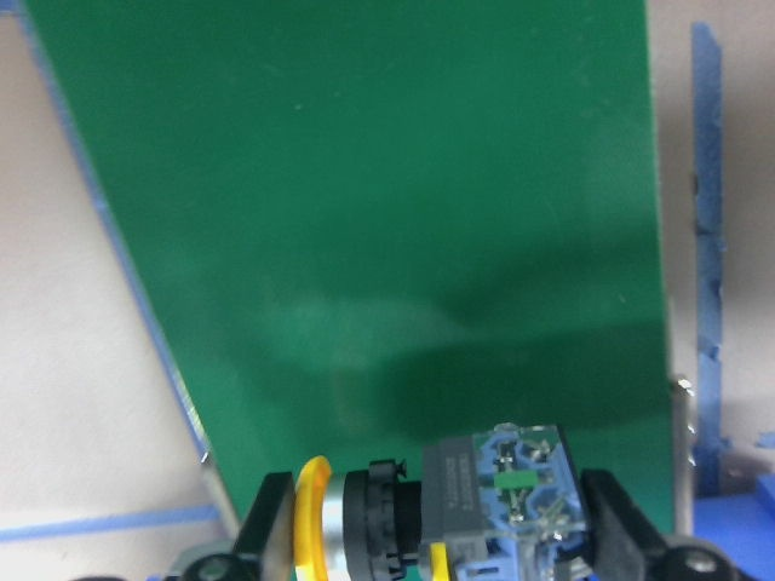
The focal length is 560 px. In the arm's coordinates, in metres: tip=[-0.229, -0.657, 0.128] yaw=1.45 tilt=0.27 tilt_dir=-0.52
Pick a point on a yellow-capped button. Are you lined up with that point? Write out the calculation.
Yellow-capped button: pixel (483, 484)
Spot straight below the gripper: (434, 493)
Offset right in the picture ~ 0.012 m
Offset up in the picture ~ 0.015 m
Picture right, in the arm's axes = (cos(yaw), sin(yaw)) = (cos(1.45), sin(1.45)) = (0.121, 0.993)
Picture up, in the arm's axes = (-sin(yaw), cos(yaw)) = (-0.993, 0.121)
Move = offset right * picture right + offset up * picture up = 0.012 * (0.121, 0.993) + 0.015 * (-0.993, 0.121) = (-0.013, 0.014) m
New position = tip + move = (-0.229, -0.657) + (-0.013, 0.014) = (-0.242, -0.643) m
Distance to move = sqrt((-0.013)**2 + 0.014**2) = 0.019 m
Lined up (within 0.02 m)? 0.019 < 0.02, so yes
